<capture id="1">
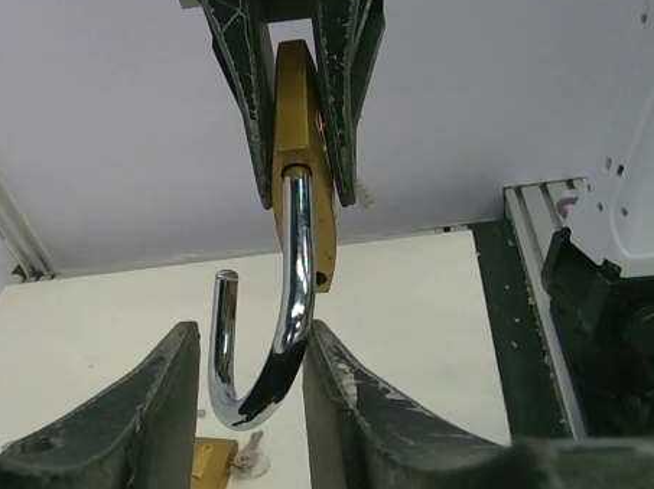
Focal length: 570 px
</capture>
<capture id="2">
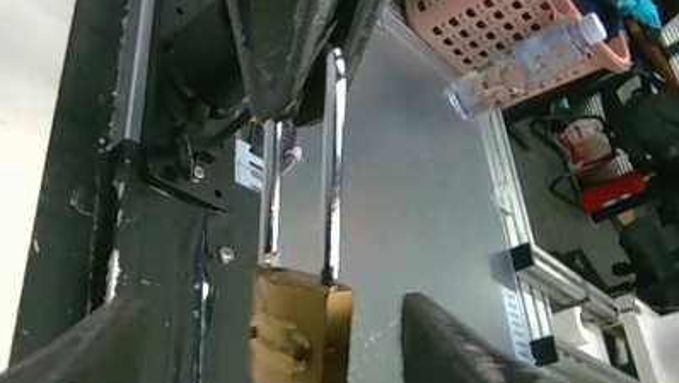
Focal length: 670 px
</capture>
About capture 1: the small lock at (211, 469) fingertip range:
393 mm
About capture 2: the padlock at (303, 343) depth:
132 mm
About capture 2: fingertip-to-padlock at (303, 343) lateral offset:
Right by 7 mm
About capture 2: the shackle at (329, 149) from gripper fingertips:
38 mm
